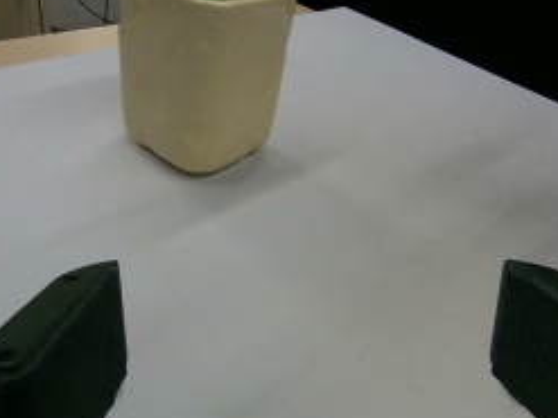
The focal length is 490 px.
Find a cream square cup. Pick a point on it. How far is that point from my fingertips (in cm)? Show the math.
Where the fingertips would meet: pixel (315, 281), depth ≈ 11.2 cm
Cream square cup: pixel (202, 46), depth ≈ 25.7 cm
Ahead = object depth − fingertip depth = 25.7 − 11.2 = 14.5 cm
Right of the fingertips ≈ -4.6 cm
Down from the fingertips ≈ -11.5 cm
Straight-line distance = √(ahead² + right² + down²) = √(14.5² + (-4.6)² + (-11.5)²) = 19.1 cm
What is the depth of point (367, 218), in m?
0.321
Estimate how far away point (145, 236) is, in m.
0.274
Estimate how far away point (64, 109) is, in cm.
35.5
